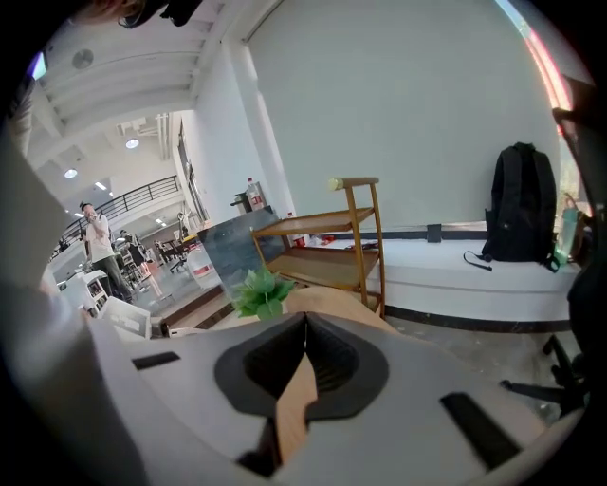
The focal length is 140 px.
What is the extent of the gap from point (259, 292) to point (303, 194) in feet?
2.982

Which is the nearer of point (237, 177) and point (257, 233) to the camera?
point (257, 233)

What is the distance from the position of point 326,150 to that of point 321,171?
0.142m

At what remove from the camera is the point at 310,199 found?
1087 millimetres

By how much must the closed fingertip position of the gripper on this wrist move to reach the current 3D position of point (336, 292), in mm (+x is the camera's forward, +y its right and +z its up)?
(393, 121, -130)

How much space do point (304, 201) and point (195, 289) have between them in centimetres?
181.0

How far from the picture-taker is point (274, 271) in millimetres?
847

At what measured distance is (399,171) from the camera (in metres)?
0.628

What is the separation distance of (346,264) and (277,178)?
848mm

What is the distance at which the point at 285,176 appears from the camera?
1.136 metres

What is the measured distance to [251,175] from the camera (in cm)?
111.6

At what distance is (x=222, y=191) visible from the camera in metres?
1.714

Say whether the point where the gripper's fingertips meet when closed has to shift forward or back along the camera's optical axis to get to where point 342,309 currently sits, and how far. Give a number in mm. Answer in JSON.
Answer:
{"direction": "forward", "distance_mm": 308}

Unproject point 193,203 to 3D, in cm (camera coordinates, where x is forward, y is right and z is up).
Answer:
(513.9, -480.5, 168.1)

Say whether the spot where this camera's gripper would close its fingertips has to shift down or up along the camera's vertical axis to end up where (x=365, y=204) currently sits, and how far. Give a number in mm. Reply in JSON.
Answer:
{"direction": "up", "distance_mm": 289}

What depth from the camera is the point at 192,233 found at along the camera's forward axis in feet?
9.340

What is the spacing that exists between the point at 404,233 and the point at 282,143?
3.696 feet

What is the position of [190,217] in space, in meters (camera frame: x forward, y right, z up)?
(4.767, -4.553, 0.987)

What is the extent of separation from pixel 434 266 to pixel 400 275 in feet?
0.559

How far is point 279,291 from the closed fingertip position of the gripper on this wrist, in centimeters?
29.9

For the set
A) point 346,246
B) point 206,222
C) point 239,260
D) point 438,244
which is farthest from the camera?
point 206,222

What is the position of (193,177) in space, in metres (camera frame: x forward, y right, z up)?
(4.115, -4.006, 2.320)

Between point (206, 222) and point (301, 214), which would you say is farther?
point (206, 222)

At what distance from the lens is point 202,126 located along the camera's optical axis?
144.3cm

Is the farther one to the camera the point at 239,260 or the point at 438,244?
the point at 239,260

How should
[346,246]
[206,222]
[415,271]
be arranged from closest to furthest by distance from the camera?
[415,271] → [346,246] → [206,222]

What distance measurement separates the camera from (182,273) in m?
2.447
